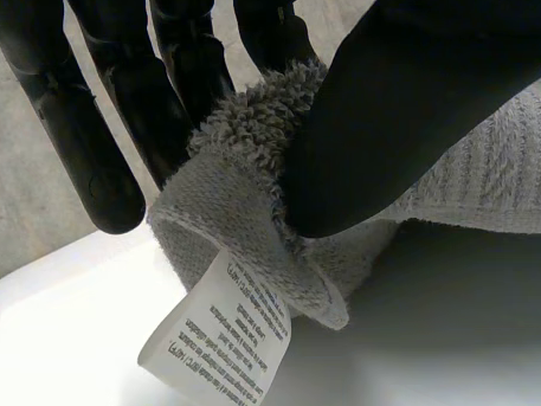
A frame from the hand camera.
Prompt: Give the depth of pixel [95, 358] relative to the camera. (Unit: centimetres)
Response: about 27.2 centimetres

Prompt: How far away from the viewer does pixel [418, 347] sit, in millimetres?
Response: about 170 millimetres

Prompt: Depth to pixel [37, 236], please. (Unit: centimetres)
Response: about 57.4 centimetres

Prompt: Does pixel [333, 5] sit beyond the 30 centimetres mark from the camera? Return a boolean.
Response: true

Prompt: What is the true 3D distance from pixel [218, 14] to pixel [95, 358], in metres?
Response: about 0.456 metres

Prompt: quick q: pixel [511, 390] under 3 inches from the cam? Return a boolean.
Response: false

